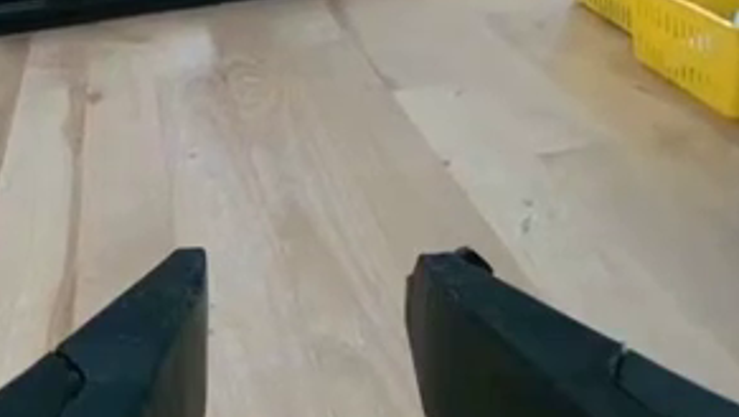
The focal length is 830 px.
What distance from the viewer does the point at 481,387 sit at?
0.086m

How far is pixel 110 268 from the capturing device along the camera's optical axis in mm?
366

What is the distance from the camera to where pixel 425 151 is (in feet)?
1.476

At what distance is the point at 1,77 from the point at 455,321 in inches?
21.62

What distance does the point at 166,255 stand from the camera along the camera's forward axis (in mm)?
376

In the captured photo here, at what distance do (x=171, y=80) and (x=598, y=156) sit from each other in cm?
27.4

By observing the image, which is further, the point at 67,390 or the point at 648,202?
the point at 648,202

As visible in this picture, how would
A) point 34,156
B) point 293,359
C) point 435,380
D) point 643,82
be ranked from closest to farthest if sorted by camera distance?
point 435,380
point 293,359
point 34,156
point 643,82

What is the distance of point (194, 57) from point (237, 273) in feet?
0.849

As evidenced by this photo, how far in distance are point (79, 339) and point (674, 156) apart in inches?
16.10

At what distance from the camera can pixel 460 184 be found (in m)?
0.422

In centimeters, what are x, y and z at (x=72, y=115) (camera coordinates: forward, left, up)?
(50.0, 19.1, 5.9)

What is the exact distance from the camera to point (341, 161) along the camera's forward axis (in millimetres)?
444

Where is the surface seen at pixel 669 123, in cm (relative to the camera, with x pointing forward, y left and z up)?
(46.9, -15.7, 4.7)

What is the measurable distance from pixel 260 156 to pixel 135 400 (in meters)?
0.392

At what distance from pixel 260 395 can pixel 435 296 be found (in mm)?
220

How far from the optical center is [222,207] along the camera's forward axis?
0.408 meters

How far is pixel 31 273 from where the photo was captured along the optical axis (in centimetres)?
36.2

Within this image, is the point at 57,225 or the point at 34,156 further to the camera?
the point at 34,156

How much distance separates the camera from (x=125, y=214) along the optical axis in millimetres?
404

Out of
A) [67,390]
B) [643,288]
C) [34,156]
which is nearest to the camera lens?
[67,390]

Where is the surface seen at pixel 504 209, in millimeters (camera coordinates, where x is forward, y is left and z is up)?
(402, -61, 0)

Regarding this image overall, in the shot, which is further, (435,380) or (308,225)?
(308,225)
